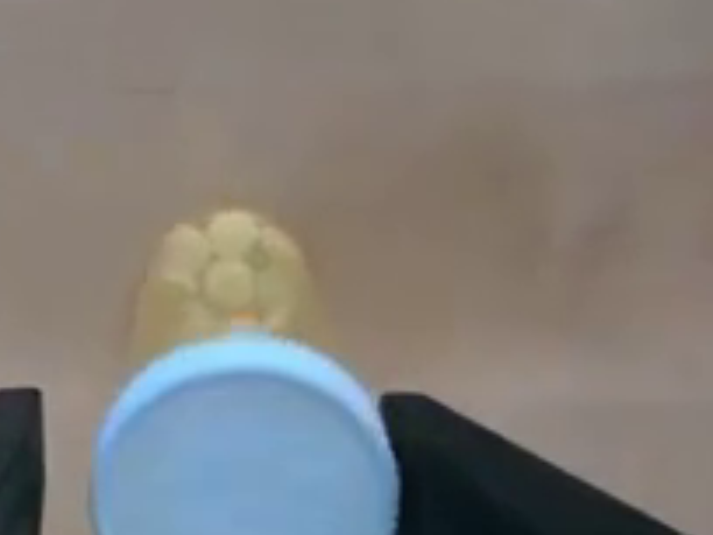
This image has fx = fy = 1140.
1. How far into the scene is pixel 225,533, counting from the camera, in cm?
9.7 cm
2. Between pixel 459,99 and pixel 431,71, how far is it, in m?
0.005 m
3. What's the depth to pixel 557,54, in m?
0.150 m
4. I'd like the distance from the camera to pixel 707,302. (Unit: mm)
163 mm
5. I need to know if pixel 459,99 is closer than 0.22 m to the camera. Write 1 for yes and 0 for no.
1
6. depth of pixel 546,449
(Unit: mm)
164 mm
